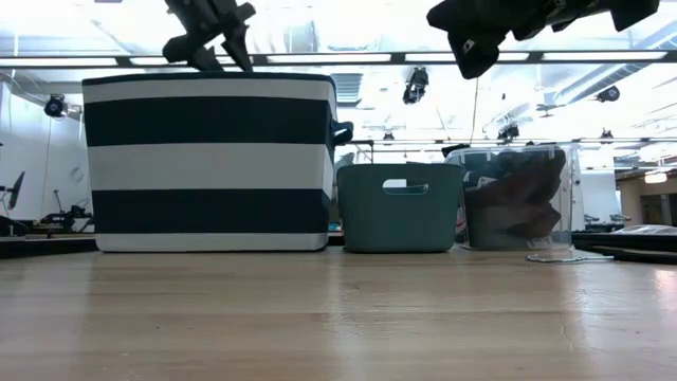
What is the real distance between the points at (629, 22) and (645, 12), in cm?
1.5
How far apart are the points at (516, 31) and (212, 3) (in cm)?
45.6
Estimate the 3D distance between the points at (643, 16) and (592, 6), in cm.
5.7
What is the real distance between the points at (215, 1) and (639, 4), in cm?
54.3
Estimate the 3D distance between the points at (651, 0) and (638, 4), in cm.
1.0
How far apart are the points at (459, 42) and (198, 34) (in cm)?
42.6
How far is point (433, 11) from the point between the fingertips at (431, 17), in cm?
0.6
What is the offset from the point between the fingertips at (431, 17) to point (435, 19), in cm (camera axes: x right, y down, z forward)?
0.2, 0.4, -0.5
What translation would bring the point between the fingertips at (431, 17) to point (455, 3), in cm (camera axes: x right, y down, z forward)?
1.8, -0.8, -0.7
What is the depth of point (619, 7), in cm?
33.1
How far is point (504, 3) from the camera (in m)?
0.275
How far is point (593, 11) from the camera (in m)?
0.314
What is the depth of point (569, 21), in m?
0.319
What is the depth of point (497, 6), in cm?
27.6
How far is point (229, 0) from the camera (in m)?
0.579
